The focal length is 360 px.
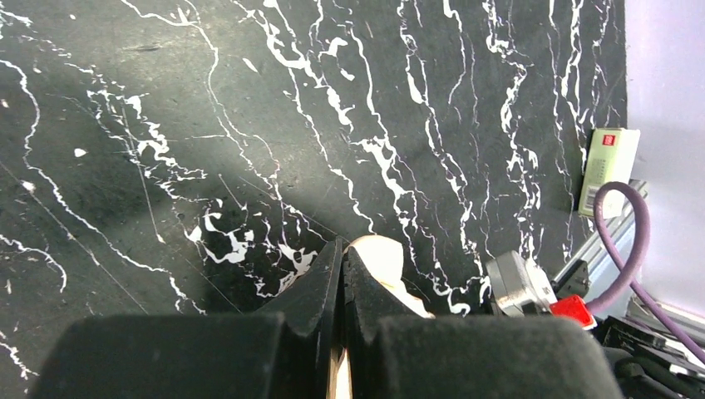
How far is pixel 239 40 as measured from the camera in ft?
0.683

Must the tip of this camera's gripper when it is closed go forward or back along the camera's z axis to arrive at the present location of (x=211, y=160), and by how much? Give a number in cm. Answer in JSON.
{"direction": "forward", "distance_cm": 6.6}

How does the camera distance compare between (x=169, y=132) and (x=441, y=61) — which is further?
(x=441, y=61)

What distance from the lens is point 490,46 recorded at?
0.322 meters

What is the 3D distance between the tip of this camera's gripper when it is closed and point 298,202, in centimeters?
11.0

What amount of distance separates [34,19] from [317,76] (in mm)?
145

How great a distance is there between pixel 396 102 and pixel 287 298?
226 millimetres

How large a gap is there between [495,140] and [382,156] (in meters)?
0.141

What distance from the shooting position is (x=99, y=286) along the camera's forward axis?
0.650 feet

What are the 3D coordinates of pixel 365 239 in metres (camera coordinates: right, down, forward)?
(0.015, 0.029, 0.280)

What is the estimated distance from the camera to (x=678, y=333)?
12.72 inches

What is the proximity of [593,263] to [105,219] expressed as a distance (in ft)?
2.071

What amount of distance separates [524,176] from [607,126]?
18.7 centimetres

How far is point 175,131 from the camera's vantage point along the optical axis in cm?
20.1

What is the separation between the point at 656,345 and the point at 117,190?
51.2 centimetres

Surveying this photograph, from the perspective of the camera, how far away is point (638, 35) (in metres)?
0.451

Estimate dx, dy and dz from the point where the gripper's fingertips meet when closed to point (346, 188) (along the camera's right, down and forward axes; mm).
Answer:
(3, -29, 123)

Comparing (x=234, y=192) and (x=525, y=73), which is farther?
(x=525, y=73)

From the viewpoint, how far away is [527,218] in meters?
0.420

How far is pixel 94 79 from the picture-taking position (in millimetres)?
176

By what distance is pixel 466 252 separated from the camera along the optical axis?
14.64 inches

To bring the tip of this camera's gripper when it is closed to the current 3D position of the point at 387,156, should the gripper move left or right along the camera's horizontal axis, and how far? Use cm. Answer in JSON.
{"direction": "right", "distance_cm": 3.6}

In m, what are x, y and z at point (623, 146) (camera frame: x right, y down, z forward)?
(0.342, -0.070, 0.439)

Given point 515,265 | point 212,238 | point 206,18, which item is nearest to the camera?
point 206,18

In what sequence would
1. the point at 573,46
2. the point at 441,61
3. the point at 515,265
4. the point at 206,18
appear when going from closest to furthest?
the point at 206,18, the point at 515,265, the point at 441,61, the point at 573,46

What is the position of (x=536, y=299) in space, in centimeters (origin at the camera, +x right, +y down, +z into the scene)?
(12.3, 6.3, 23.1)

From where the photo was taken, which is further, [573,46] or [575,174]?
[575,174]
